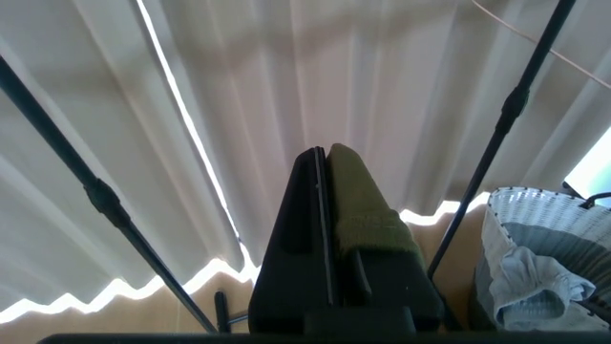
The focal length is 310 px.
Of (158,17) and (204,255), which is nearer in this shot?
(158,17)

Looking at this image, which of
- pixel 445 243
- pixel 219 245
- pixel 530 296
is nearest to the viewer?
pixel 530 296

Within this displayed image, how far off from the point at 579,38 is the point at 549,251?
1.962 feet

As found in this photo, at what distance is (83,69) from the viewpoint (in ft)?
1.950

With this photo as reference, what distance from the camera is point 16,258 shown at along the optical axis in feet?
3.059

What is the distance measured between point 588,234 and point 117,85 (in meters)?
1.245

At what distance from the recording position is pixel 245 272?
3.945 ft

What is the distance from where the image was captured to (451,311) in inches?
40.84

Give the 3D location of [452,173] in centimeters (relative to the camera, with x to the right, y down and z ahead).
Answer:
(53.7, 1.1, 109.3)

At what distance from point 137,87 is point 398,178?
2.595ft

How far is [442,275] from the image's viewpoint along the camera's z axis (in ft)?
3.714

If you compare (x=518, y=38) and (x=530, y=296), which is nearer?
(x=530, y=296)

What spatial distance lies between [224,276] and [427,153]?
86.6 cm

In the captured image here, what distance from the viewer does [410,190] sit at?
110.7 cm

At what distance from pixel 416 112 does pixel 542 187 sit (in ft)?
2.908

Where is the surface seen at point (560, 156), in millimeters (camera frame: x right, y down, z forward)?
(999, -54, 1179)

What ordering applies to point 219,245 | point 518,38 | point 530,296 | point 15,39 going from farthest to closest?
1. point 219,245
2. point 518,38
3. point 530,296
4. point 15,39

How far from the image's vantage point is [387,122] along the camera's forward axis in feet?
2.816

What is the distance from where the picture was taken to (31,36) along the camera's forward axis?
0.524 metres

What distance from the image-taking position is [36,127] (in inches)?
13.82

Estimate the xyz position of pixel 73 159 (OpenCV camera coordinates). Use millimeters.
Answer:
(-290, -14, 394)

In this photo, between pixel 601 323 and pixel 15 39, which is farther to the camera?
pixel 601 323

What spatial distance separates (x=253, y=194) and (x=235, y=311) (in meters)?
0.468
